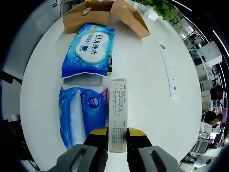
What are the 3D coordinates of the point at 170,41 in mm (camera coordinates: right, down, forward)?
(369, -351, 339)

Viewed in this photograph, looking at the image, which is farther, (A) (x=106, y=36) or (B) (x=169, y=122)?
(B) (x=169, y=122)

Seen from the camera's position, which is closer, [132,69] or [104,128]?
[104,128]

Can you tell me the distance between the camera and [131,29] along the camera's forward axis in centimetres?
24.2

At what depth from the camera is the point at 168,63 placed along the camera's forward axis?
25.7 centimetres

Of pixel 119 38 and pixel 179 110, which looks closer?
pixel 119 38

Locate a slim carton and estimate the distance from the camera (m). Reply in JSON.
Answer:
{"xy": [118, 115], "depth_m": 0.111}

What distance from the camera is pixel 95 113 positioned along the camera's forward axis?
98mm

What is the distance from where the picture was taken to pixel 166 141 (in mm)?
191

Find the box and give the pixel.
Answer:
(104,15)

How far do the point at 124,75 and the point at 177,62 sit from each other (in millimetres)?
344

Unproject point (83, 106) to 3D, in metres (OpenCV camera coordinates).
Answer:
(-0.046, 0.020, 0.093)

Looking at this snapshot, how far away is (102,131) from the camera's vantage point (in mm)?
90

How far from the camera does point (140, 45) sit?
0.752 feet

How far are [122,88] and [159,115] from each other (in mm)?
160

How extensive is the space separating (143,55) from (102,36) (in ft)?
0.478

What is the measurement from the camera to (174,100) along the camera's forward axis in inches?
8.98

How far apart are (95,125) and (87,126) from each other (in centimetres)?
1.1

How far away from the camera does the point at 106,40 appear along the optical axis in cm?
15.9
